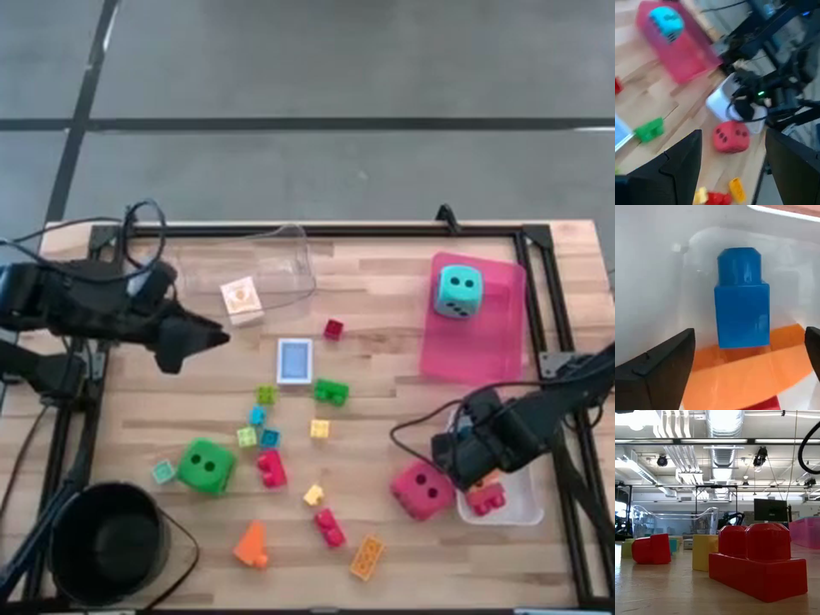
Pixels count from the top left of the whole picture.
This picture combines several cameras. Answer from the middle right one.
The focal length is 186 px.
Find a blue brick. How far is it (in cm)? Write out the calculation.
Location: (742, 313)
Endpoints: (742, 247), (742, 348)
Span in the image = 348 - 247 = 101 px
Actual span: about 5.9 cm
Distance = focal length * actual span / span in the image = 186 * 5.9 / 101 = 10.9 cm
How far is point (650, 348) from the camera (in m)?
0.149
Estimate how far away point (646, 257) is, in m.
0.130
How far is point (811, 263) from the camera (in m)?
0.137
